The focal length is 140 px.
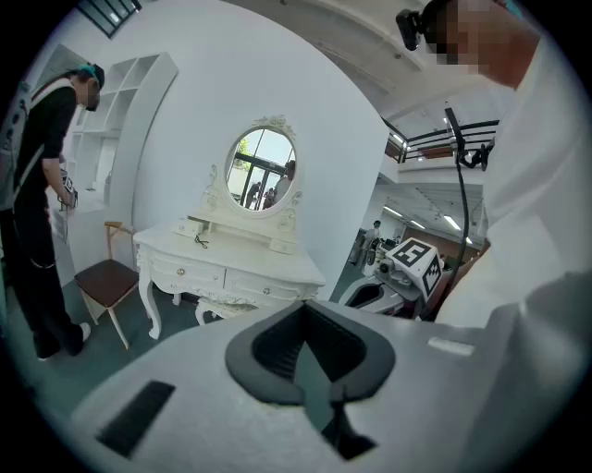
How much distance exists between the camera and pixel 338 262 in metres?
1.396

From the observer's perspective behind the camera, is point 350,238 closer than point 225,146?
No

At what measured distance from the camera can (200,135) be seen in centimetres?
76.4

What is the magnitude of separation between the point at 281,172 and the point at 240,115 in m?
0.533

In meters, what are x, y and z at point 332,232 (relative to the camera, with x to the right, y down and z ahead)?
(0.309, -0.033, 1.268)

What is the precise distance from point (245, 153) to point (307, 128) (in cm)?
51.5

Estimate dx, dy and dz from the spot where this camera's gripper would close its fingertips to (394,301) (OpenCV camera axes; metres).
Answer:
(0.141, 0.050, 0.072)

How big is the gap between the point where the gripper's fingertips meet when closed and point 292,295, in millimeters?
630

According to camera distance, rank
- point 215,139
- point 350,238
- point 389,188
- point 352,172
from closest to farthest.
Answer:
point 215,139 → point 352,172 → point 350,238 → point 389,188

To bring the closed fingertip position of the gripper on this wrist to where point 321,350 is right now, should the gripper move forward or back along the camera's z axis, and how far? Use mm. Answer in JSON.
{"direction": "back", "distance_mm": 22}

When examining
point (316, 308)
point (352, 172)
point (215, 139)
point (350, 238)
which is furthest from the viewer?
point (350, 238)

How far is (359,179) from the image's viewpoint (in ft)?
3.893

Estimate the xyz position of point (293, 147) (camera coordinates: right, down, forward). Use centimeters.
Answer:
(-4.1, -67.5, 95.7)

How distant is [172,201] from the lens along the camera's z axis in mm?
859

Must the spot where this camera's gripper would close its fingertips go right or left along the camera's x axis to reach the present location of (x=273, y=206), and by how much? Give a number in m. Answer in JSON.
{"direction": "left", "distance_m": 0.204}

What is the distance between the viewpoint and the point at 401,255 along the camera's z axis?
0.207 m

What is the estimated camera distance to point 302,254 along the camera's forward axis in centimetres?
103.4

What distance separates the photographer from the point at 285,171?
1023 millimetres

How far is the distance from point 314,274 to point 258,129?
1077mm

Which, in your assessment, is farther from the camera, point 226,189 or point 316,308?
point 226,189

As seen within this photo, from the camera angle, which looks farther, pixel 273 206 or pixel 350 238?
pixel 350 238

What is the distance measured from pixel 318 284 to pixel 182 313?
4.042ft

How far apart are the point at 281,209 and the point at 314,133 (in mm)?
665

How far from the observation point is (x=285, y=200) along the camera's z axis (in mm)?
1052

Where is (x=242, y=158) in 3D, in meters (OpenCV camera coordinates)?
(-0.414, -0.572, 0.911)

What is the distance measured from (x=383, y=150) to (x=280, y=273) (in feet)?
4.934

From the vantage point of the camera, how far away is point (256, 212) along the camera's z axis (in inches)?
39.33
